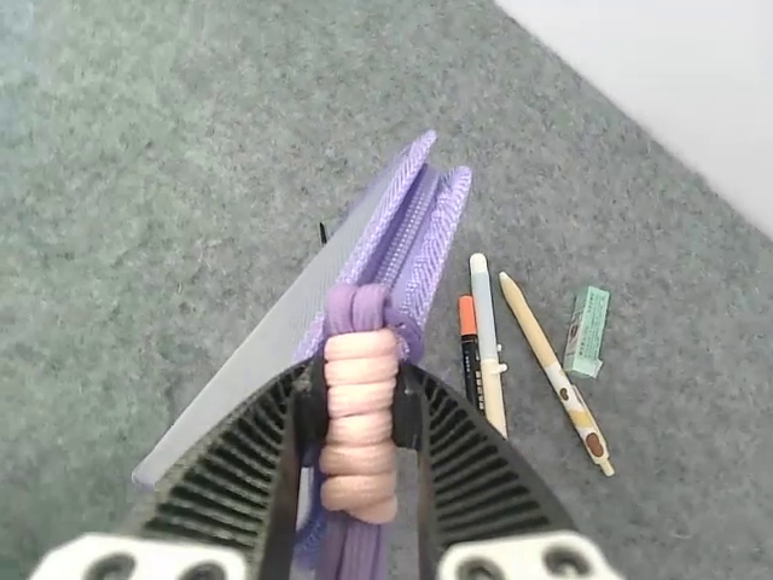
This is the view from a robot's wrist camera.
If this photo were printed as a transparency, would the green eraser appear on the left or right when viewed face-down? left
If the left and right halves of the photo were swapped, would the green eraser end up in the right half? no
